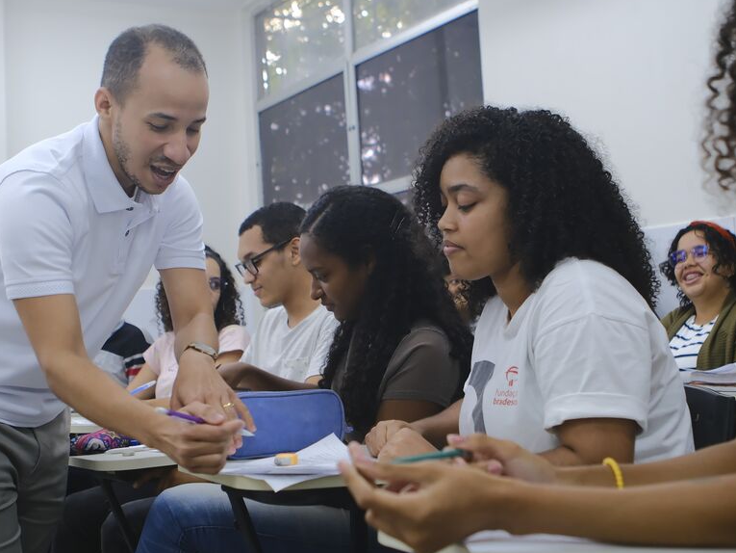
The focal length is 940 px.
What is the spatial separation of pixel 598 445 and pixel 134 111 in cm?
105

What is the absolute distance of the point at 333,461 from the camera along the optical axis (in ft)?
5.11

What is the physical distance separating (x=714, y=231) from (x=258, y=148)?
164 inches

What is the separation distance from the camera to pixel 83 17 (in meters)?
6.53

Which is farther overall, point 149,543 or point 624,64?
point 624,64

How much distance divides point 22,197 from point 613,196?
3.40ft

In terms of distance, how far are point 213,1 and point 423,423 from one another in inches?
222

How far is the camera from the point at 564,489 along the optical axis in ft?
2.82

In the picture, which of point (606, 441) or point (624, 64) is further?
point (624, 64)

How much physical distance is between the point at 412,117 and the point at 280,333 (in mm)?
2703

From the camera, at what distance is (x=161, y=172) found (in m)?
1.81

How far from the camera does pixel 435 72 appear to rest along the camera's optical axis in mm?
5236

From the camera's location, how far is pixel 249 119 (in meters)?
7.08

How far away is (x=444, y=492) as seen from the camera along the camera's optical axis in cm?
83

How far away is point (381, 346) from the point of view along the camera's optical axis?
2.09m

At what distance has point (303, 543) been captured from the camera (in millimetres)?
1780

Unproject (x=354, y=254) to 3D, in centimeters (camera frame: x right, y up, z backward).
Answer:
(-3, 5, -223)

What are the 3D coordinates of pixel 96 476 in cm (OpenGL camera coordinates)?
(-61, -45, -212)

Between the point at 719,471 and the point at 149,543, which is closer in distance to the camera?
the point at 719,471

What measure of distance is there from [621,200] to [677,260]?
2.10 metres

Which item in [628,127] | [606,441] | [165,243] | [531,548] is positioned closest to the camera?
[531,548]

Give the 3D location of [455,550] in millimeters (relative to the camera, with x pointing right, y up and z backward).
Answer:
(81, -253, -872)

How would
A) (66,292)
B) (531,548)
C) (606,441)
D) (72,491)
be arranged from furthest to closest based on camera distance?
(72,491) → (66,292) → (606,441) → (531,548)
